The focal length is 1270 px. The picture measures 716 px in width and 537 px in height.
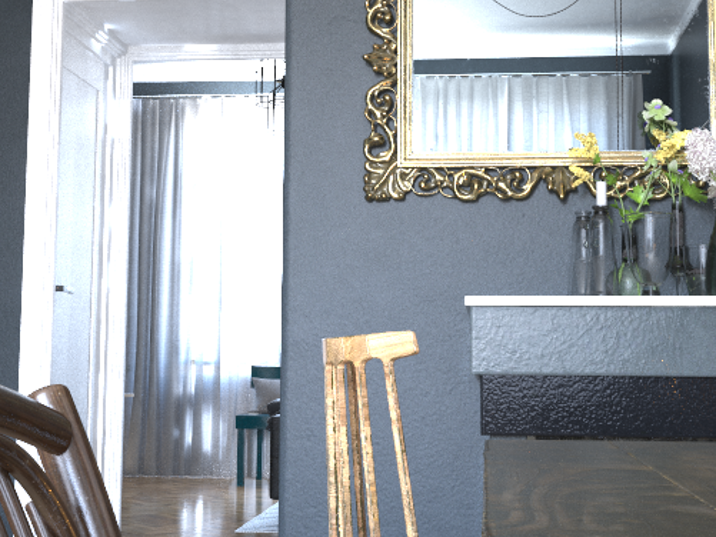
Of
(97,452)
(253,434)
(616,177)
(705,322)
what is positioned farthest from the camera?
(253,434)

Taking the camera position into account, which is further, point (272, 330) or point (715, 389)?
point (272, 330)

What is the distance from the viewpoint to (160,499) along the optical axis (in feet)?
25.2

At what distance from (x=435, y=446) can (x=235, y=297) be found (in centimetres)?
593

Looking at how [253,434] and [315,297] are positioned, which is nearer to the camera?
[315,297]

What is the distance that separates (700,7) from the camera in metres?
3.35

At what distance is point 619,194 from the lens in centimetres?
327

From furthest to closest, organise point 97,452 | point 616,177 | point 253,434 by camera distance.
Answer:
point 253,434 → point 97,452 → point 616,177

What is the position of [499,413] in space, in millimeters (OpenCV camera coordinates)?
(307, 314, 2762)

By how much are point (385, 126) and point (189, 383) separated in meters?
6.11

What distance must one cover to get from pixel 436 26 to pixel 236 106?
5.99m

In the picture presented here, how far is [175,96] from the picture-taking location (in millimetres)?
9363

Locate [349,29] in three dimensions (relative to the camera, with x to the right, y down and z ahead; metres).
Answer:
(-0.02, -0.66, 3.46)

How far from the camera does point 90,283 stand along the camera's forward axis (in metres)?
5.38

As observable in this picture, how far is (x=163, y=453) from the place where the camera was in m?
9.18

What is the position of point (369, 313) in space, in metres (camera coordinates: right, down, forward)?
(0.03, 0.12, 3.40)

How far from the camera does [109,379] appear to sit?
5539 mm

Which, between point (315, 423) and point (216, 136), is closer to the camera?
point (315, 423)

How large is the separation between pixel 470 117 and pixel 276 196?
19.5 feet

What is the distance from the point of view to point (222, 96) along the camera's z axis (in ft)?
30.6

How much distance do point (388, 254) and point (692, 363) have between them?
97 cm

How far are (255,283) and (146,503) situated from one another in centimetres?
220

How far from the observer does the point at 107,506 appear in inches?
28.0
